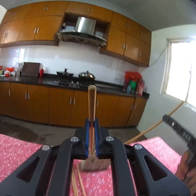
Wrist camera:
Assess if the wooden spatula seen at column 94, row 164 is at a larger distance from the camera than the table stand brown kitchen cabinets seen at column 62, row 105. No
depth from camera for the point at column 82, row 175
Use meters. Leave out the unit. 0.283
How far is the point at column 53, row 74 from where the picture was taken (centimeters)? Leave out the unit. 166.8
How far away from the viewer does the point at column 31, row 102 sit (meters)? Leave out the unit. 1.188
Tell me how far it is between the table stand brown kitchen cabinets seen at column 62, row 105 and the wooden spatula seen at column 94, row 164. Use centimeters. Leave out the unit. 120.0
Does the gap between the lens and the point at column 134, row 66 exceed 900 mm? Yes
